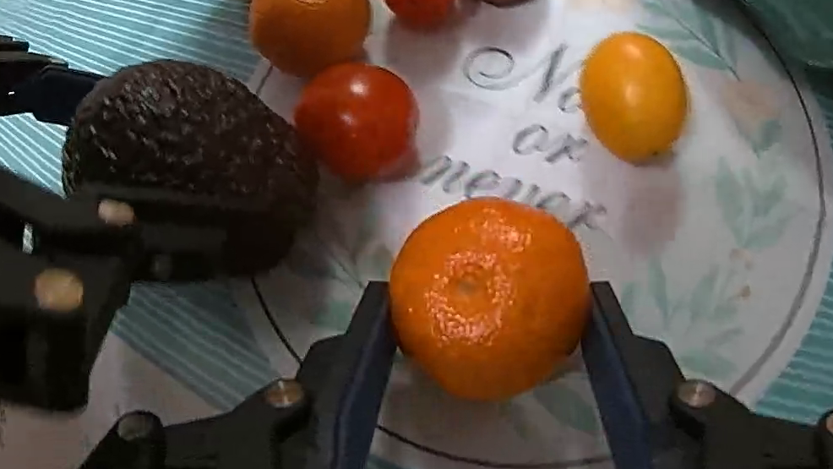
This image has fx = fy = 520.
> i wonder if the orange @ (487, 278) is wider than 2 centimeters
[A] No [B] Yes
B
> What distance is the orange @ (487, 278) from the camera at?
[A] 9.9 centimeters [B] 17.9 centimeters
A
